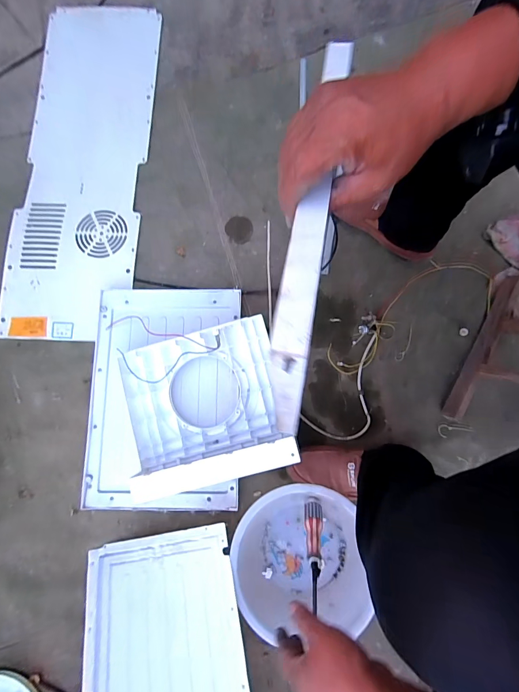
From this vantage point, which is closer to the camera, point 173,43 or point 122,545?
point 122,545

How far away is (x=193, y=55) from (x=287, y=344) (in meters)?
0.963

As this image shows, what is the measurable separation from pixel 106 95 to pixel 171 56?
0.611 feet

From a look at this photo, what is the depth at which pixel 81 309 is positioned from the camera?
728 millimetres

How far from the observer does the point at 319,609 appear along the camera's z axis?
60.5 cm

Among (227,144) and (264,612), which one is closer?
(264,612)

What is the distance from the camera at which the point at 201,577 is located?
59.3 cm

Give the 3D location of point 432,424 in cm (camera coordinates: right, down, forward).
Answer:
(34.8, 15.8, 66.7)

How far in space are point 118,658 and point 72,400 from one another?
1.527 ft

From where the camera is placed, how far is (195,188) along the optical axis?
2.547ft

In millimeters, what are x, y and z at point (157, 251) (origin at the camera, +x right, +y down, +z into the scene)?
(-225, -209, 744)

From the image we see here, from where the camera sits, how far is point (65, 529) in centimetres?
65.6

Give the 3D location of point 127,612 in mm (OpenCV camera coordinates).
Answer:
(-237, 479, 610)

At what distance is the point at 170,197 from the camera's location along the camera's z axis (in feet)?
2.514

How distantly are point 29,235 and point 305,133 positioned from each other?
75.6 centimetres

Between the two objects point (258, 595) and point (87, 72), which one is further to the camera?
point (87, 72)

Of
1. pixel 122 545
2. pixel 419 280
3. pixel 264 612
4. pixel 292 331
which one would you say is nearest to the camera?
pixel 292 331

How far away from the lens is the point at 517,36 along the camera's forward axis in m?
0.209

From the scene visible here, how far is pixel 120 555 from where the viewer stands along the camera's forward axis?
641 millimetres

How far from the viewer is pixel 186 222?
2.464 ft

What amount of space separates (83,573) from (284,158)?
2.562 feet

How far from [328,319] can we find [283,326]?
0.504 meters

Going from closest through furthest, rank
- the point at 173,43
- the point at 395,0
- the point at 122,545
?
the point at 122,545 < the point at 395,0 < the point at 173,43
